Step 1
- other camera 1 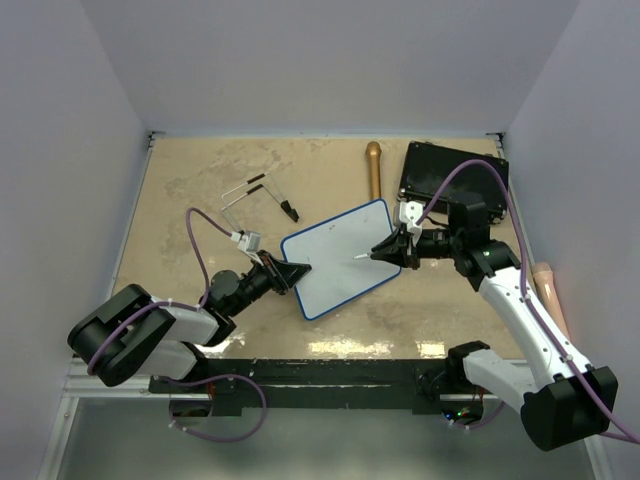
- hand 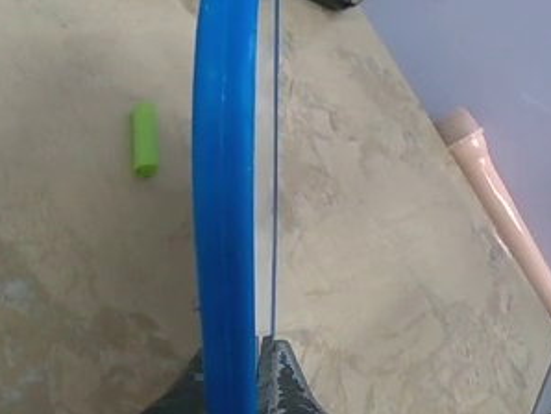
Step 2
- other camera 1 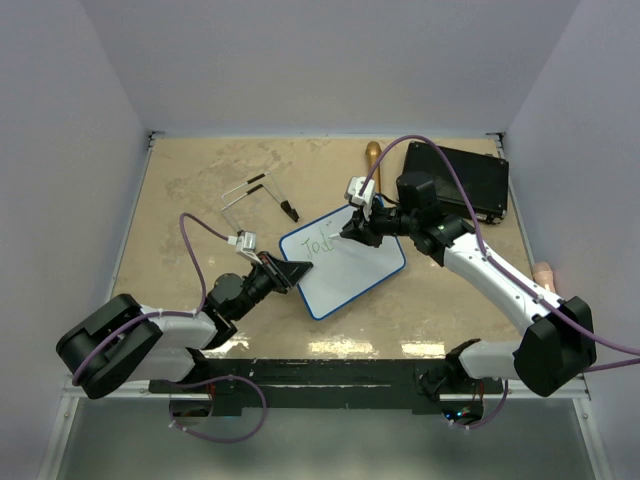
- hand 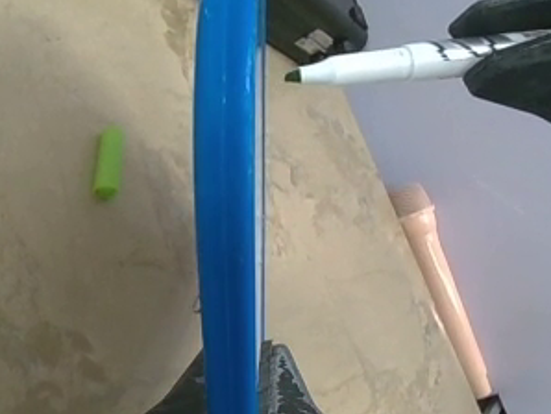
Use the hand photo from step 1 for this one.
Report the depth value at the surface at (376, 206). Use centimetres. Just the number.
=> 53.0
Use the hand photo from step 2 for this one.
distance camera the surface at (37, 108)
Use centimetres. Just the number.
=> 34.2
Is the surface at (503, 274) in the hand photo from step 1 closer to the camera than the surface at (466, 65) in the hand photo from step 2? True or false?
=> False
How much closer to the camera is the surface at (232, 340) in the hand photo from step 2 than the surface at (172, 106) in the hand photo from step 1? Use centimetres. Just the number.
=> 32.5
